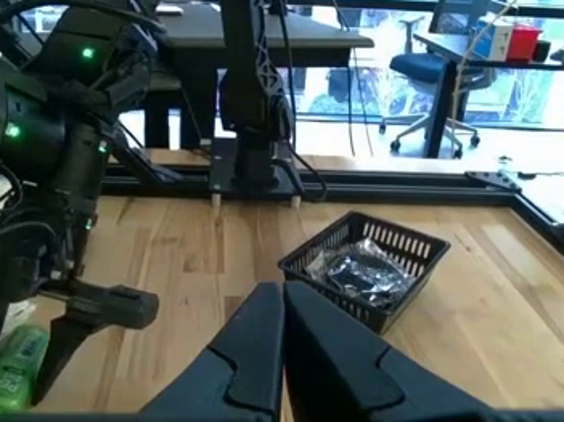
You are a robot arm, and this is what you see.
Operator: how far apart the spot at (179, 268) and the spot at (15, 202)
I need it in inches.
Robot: 9.2 inches
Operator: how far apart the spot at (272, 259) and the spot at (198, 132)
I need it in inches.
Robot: 22.1 inches
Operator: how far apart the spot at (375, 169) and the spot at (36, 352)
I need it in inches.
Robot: 22.6 inches
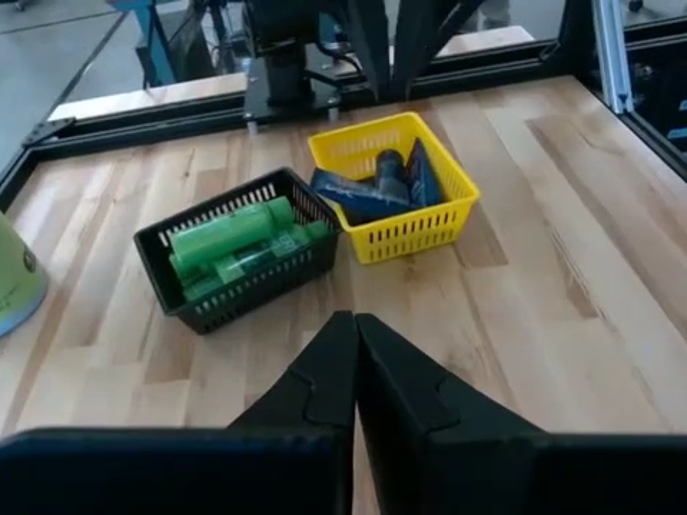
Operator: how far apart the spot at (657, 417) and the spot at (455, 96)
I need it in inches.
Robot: 17.3 inches
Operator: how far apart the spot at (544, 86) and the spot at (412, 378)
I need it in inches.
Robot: 24.5 inches
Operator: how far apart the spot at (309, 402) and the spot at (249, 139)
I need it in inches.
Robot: 22.4 inches
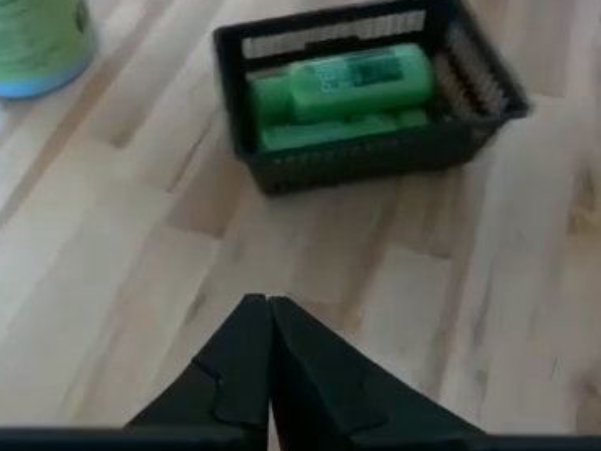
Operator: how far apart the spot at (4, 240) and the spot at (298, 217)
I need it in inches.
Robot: 7.1 inches
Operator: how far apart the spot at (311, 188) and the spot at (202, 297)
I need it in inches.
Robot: 3.7 inches
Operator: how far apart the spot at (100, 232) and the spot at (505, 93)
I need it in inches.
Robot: 9.5 inches
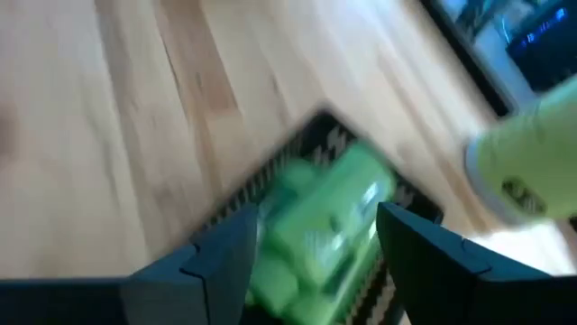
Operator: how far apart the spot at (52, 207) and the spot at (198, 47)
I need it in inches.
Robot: 6.4 inches
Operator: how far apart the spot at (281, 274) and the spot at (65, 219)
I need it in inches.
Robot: 5.2 inches
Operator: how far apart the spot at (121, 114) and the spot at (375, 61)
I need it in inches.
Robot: 10.2 inches
